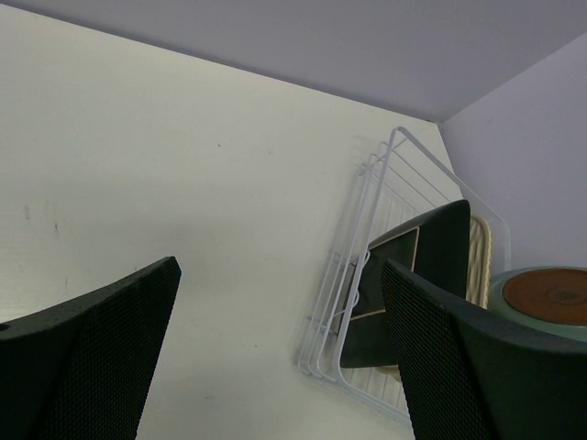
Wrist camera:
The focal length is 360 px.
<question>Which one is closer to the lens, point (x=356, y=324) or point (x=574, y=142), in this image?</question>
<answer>Point (x=356, y=324)</answer>
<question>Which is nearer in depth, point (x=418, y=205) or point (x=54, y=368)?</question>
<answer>Point (x=54, y=368)</answer>
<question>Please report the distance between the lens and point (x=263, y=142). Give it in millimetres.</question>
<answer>About 541 mm</answer>
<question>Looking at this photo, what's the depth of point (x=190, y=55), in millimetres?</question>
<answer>About 520 mm</answer>
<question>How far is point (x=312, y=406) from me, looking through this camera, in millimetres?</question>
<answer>About 439 mm</answer>
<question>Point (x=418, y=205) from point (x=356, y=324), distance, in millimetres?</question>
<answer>About 385 mm</answer>
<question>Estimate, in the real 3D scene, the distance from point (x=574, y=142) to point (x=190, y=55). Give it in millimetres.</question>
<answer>About 722 mm</answer>
